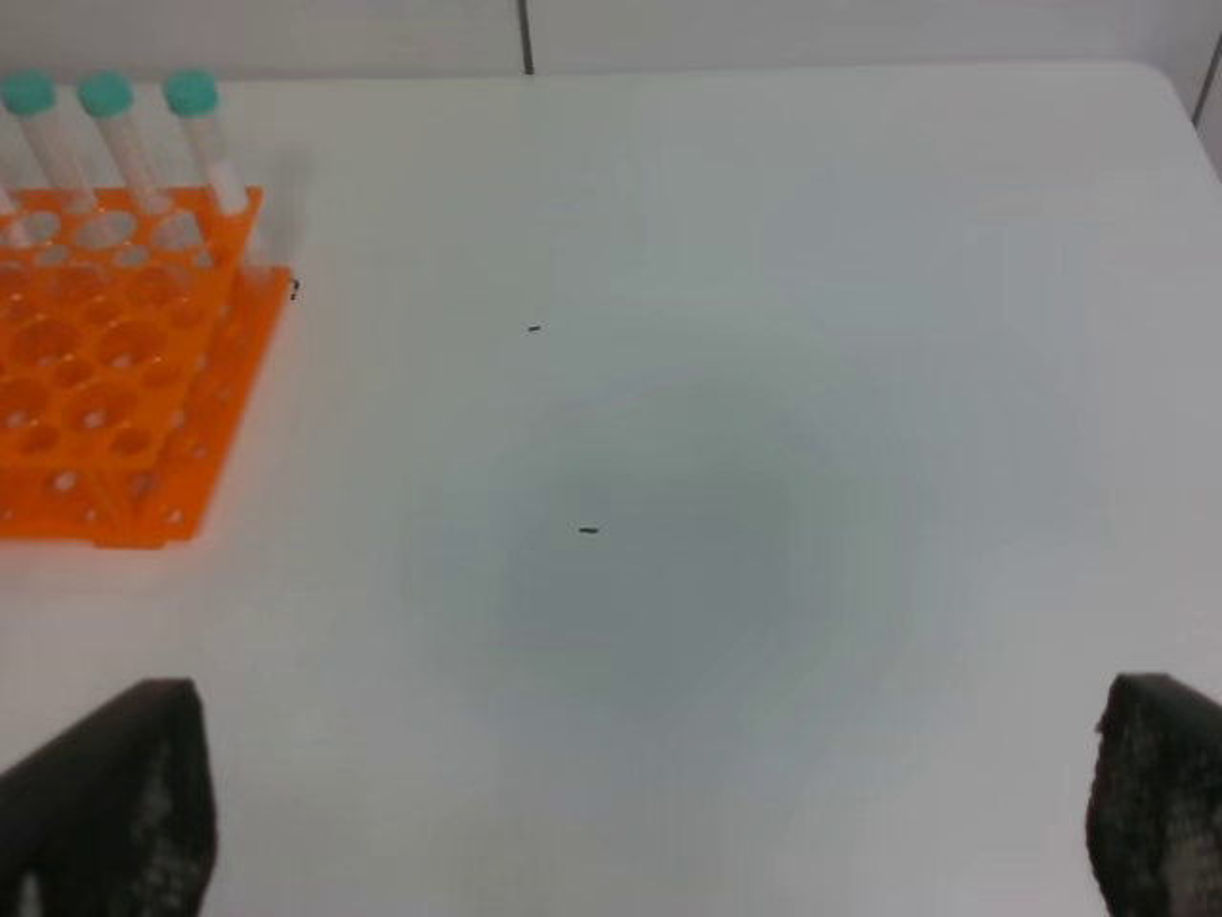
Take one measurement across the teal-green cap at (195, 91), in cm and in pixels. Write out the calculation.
True size ≈ 2.1 cm
Opposite edges: (166, 98), (215, 88)
Size in pixels = √((215 - 166)² + (98 - 88)²) = 50 px
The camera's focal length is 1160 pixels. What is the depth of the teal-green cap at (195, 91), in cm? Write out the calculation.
Depth = focal length · true size / size in pixels = 1160 · 2.1 / 50 = 48.7 cm
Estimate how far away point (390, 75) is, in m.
0.72
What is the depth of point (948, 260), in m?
0.58
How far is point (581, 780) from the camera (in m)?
0.40
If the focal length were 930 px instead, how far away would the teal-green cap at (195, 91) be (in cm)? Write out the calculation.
Depth = focal length · true size / size in pixels = 930 · 2.1 / 50 = 39.1 cm
